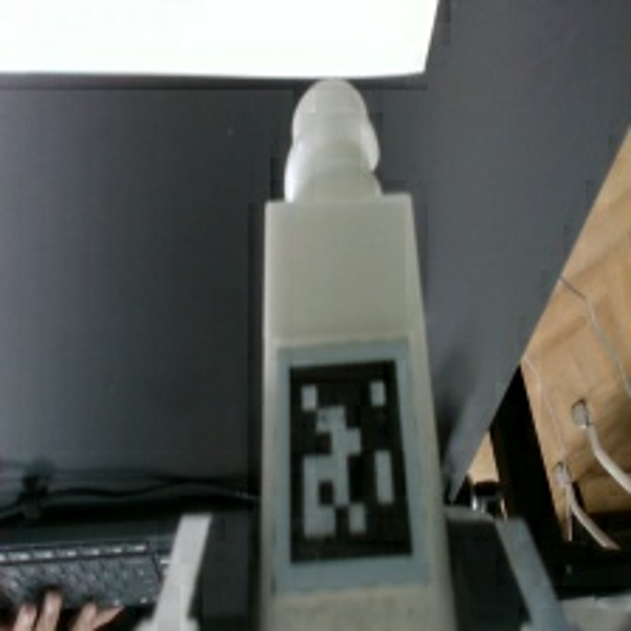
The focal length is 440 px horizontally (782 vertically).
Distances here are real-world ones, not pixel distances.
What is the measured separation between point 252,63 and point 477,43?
0.121m

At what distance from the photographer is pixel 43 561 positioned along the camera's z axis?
17.26 inches

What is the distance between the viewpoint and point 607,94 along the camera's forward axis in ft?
0.853

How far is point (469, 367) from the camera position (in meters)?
0.386

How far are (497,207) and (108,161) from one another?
0.783 feet

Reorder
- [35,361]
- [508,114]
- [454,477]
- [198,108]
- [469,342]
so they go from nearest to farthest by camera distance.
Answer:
[198,108] → [508,114] → [35,361] → [469,342] → [454,477]

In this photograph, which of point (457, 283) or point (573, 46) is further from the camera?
point (457, 283)

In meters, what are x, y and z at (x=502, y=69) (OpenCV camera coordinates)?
(0.100, -0.074, 0.244)

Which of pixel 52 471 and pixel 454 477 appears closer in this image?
pixel 52 471

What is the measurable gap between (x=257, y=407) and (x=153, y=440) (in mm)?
95

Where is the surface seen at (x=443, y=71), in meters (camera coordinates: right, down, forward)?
(0.067, -0.073, 0.241)

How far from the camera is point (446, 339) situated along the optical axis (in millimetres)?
362

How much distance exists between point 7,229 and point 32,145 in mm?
46

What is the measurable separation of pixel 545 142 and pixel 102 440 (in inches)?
14.28

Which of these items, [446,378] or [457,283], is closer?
[457,283]

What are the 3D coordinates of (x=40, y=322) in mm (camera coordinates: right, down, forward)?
(-189, 5, 303)

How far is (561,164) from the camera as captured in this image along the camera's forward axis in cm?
28.3

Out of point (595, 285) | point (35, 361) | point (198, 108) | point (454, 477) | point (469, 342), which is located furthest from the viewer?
point (595, 285)

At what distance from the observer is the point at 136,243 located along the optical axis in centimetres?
27.8

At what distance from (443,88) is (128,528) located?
1.234ft

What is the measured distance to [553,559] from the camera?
0.815m

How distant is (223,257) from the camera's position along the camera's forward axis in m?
0.291

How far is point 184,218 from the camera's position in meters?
0.272
